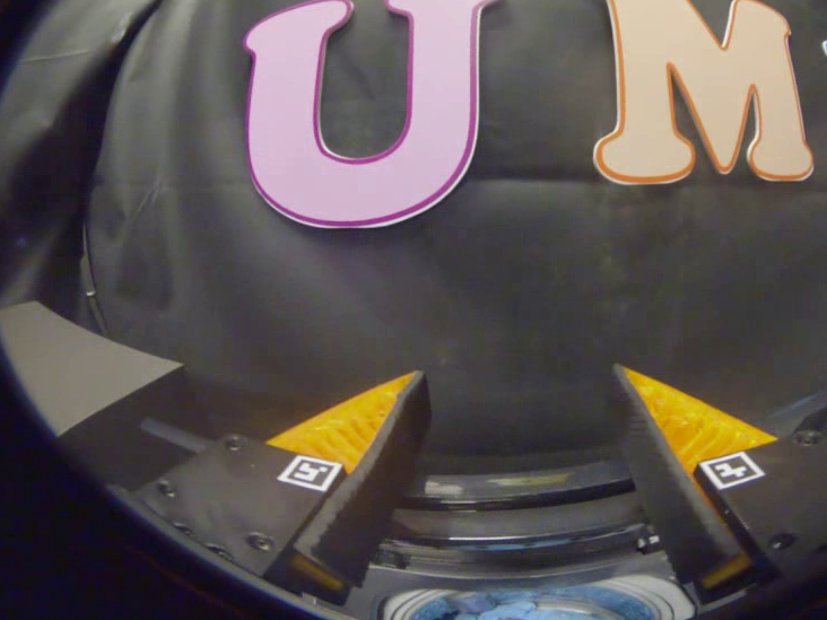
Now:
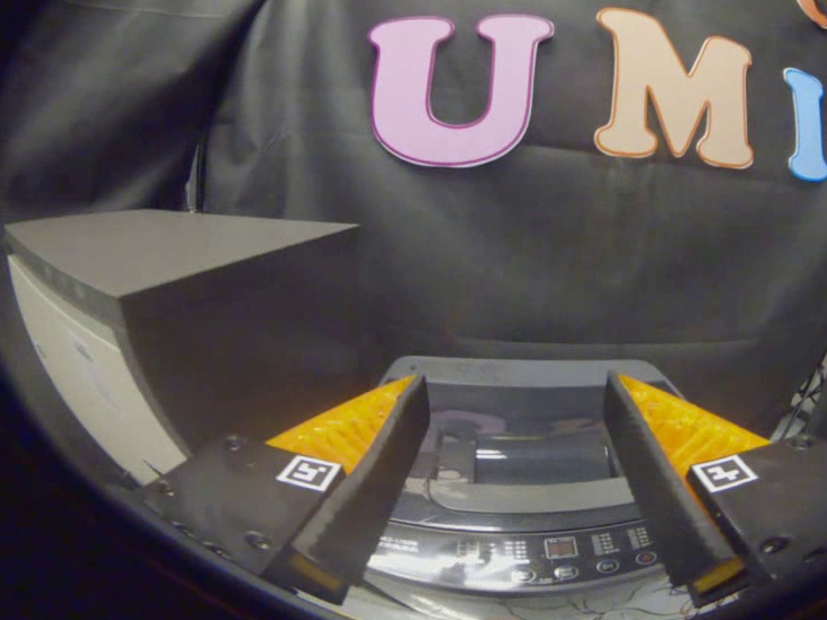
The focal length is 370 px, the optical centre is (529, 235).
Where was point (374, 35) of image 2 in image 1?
[251, 38]
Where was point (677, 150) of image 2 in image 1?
[723, 163]
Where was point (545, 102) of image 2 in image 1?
[505, 104]
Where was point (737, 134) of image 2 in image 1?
[792, 132]
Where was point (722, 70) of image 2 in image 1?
[761, 40]
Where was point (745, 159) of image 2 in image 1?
[804, 167]
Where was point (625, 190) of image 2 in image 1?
[650, 236]
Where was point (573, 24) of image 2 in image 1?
out of view
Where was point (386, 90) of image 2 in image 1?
[263, 115]
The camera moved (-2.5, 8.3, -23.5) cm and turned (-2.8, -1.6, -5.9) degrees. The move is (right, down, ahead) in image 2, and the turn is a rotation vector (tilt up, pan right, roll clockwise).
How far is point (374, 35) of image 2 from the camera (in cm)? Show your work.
Match in image 1: (251, 38)
Lens distortion: too large to triangulate
Depth ≈ 51.6 cm
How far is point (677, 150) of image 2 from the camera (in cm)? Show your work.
Match in image 1: (723, 163)
Lens distortion: too large to triangulate
Depth ≈ 57.5 cm
